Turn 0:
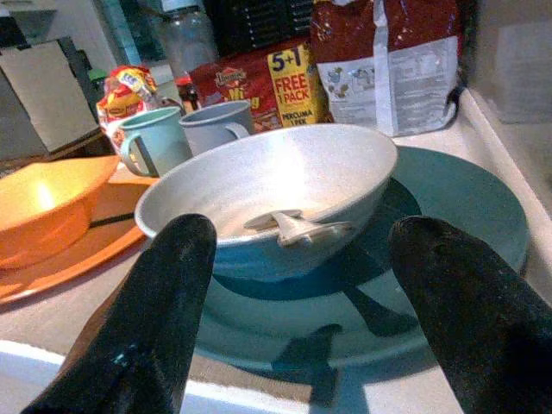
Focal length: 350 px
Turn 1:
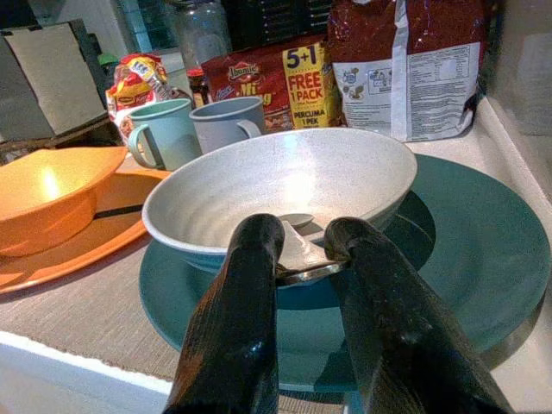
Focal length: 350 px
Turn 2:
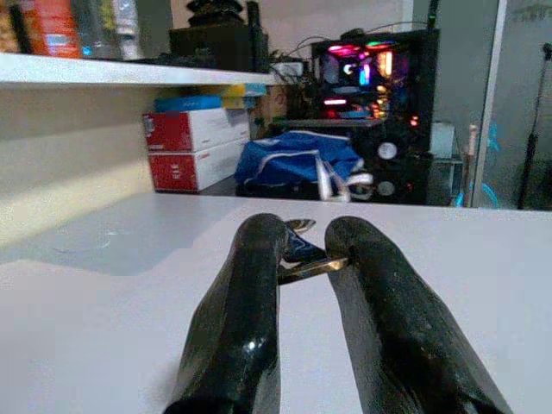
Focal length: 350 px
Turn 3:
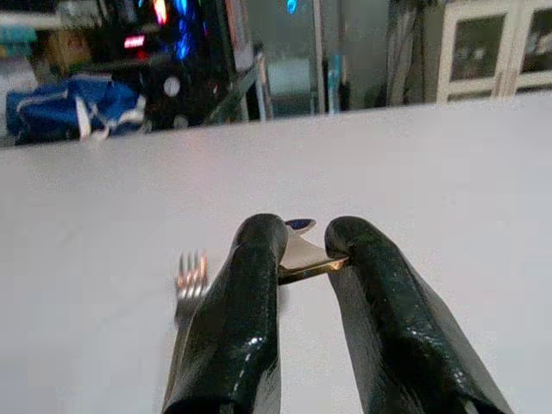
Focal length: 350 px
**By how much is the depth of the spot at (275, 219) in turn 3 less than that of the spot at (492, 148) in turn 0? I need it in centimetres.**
16.8 cm.

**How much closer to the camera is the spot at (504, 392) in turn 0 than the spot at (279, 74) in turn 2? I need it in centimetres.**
118.1 cm.

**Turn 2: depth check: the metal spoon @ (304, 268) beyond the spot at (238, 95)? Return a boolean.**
False

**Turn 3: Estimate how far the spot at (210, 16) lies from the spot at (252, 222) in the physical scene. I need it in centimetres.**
125.9 cm.

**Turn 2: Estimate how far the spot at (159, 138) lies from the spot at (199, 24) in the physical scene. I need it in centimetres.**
44.7 cm.

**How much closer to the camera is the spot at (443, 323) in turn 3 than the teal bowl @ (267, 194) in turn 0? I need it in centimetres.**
20.4 cm.

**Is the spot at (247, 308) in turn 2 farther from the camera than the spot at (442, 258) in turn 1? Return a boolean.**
False

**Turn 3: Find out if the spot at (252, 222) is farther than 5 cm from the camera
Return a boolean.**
True

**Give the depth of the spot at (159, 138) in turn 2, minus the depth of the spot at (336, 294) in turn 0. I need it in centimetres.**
73.4 cm.

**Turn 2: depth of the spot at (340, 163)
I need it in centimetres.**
88.7 cm.

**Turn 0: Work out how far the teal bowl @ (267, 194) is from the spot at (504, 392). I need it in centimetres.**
21.3 cm.

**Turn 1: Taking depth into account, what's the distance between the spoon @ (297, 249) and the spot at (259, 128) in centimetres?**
27.1 cm.

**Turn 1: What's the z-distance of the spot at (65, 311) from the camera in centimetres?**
23.3 cm.

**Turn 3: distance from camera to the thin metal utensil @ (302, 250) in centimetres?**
10.5 cm.

